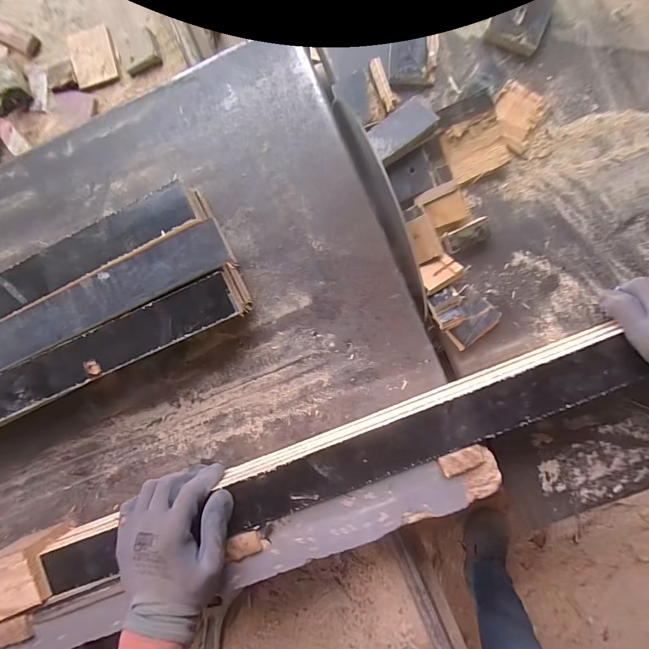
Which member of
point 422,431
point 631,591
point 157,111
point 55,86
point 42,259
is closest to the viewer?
point 422,431

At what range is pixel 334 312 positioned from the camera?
0.41 m

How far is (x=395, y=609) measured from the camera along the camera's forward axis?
0.47 meters

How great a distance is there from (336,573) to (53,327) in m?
0.48

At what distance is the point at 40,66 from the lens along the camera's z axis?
0.52m

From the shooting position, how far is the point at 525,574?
1.14 m

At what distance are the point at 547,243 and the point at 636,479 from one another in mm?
281

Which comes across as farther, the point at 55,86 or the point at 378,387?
the point at 55,86

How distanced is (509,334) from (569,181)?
0.601ft

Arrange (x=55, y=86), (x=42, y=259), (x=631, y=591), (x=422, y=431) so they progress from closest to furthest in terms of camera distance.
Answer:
(x=422, y=431) → (x=42, y=259) → (x=55, y=86) → (x=631, y=591)

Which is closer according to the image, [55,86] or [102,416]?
[102,416]

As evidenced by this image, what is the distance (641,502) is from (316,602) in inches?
46.90

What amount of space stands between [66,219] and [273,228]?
0.871 feet

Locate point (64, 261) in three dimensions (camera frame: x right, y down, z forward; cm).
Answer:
(-28.8, -7.0, 39.0)

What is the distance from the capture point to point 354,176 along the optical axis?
0.41 meters

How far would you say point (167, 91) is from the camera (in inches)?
16.70

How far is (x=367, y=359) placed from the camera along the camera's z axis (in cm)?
41.3

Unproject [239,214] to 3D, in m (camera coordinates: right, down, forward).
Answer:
(-0.102, -0.133, 0.423)

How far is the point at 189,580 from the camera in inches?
13.08

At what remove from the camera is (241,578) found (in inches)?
14.71

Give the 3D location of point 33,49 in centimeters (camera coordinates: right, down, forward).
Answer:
(-44.1, -41.7, 53.3)

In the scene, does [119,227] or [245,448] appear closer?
[119,227]

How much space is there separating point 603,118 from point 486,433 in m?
0.37
